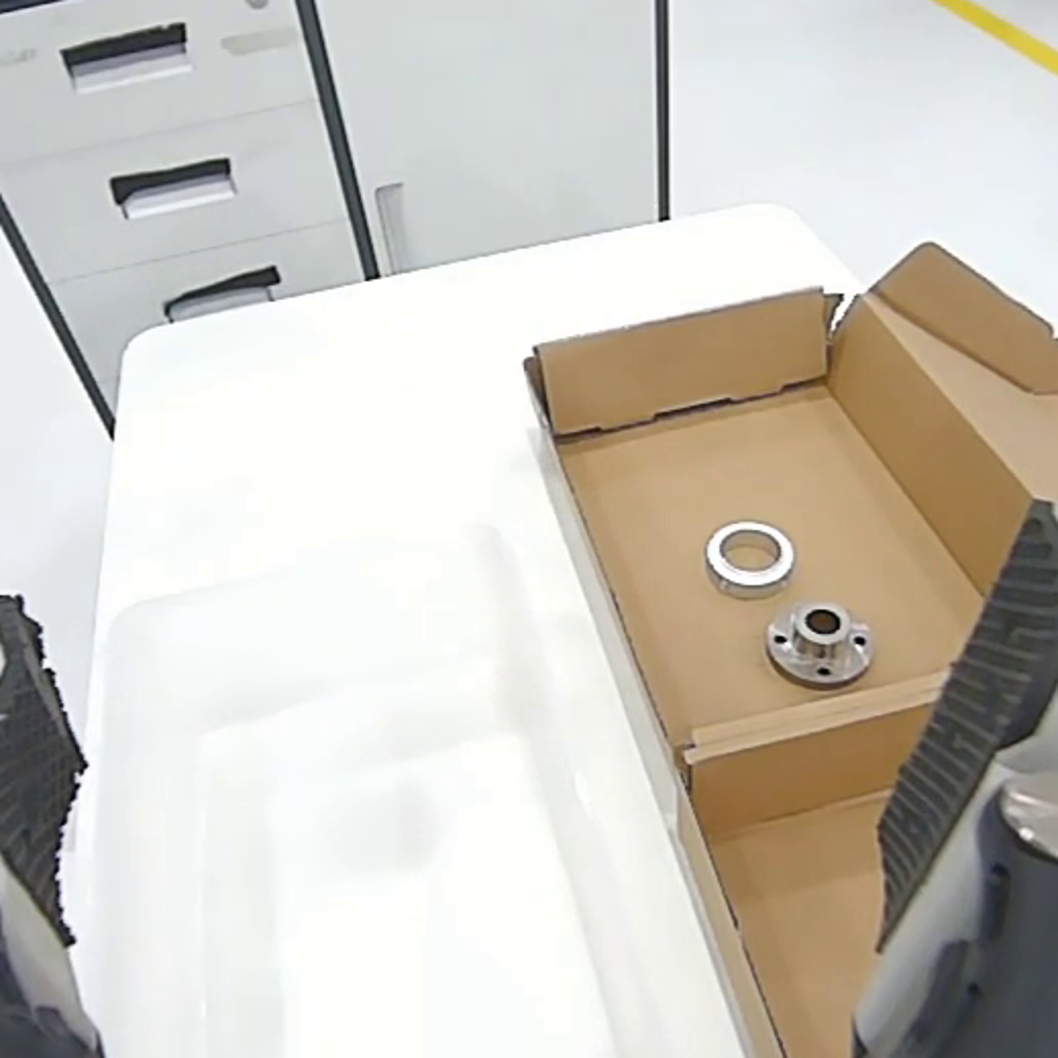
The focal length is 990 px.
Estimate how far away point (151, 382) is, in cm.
79.0
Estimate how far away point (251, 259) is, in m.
1.128
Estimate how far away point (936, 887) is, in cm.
8.1
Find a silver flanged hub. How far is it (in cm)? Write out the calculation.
Location: (820, 647)
Edges: (767, 644), (871, 644)
Size in the image = 871 - 767 = 104 px
Physical size ~ 5.6 cm
Depth = focal length * physical size / size in the image = 990 * 5.6 / 104 = 53.3 cm
